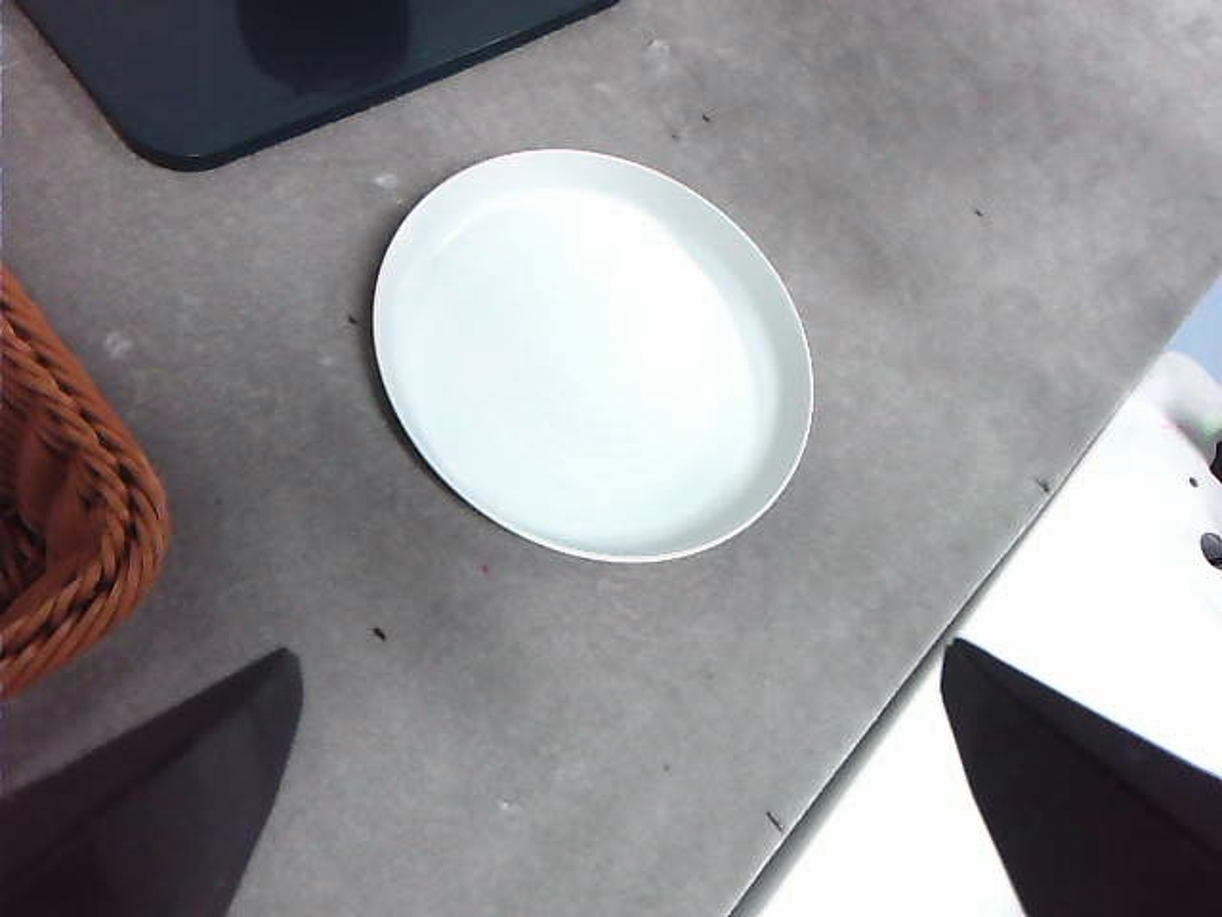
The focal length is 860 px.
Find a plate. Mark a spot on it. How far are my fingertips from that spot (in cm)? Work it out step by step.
Where the fingertips would meet: pixel (632, 667), depth: about 12.3 cm
Plate: pixel (594, 352), depth: about 36.8 cm
Ahead = object depth - fingertip depth = 36.8 - 12.3 = 24.5 cm
Right of the fingertips: about -1.4 cm
Down from the fingertips: about -7.5 cm
Total distance = sqrt(ahead^2 + right^2 + down^2) = sqrt(24.5^2 + (-1.4)^2 + (-7.5)^2) = 25.7 cm
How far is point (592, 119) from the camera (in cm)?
42.1
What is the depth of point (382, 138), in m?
0.376
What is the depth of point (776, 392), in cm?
38.7
